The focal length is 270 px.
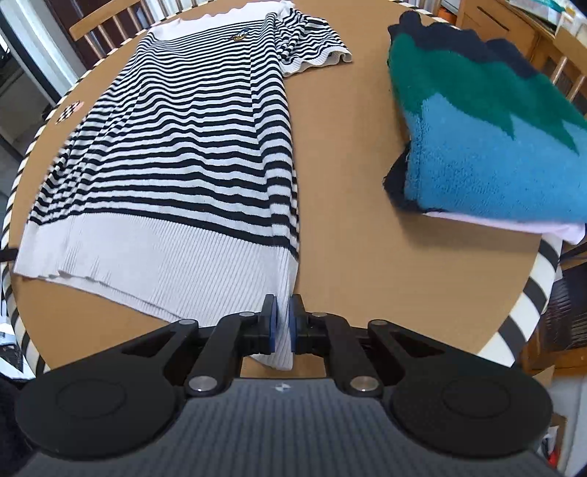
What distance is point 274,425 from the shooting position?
0.044 m

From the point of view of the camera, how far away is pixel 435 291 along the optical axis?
0.171 m

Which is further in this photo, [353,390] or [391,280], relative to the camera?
[391,280]

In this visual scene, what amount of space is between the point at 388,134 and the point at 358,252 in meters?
0.124

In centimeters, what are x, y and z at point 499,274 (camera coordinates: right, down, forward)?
(16.7, 2.8, 16.5)

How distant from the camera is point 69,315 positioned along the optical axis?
19.5 cm

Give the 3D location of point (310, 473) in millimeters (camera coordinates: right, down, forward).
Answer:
(4, 38, 32)

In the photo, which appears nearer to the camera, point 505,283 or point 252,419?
point 252,419

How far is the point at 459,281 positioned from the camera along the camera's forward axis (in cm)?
17.0

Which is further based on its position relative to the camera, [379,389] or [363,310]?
[363,310]

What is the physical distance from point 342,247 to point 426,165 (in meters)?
0.085

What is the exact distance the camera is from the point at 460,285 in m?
0.169

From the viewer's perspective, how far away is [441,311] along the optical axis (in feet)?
0.540

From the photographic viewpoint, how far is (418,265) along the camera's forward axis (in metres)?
0.180

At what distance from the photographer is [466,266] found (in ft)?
0.567

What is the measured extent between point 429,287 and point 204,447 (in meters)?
0.179

